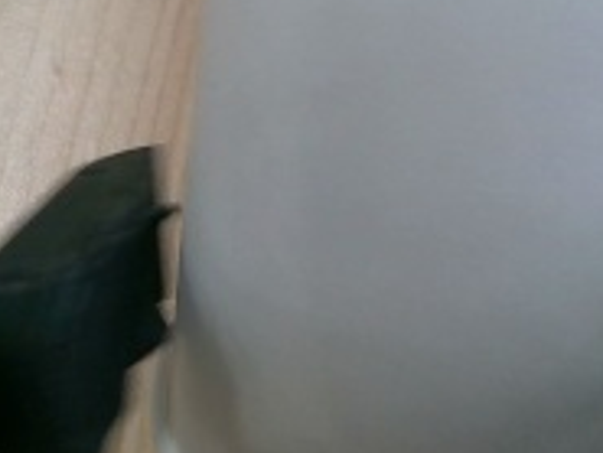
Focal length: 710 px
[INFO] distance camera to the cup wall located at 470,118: 0.05 meters
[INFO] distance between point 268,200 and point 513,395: 0.03 meters
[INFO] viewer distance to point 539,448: 0.07 meters
